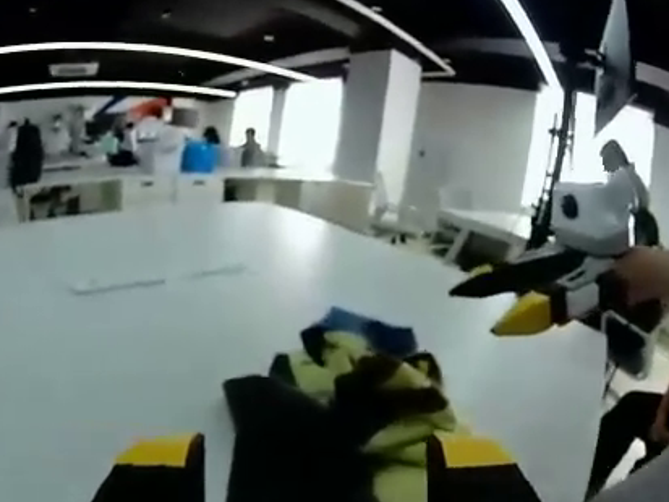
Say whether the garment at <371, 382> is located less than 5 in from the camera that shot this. No.
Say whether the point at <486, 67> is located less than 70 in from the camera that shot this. No.
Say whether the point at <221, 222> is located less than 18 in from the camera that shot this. No.
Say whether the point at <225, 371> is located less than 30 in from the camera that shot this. Yes.
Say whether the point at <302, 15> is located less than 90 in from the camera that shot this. No.
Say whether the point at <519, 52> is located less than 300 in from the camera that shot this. Yes.
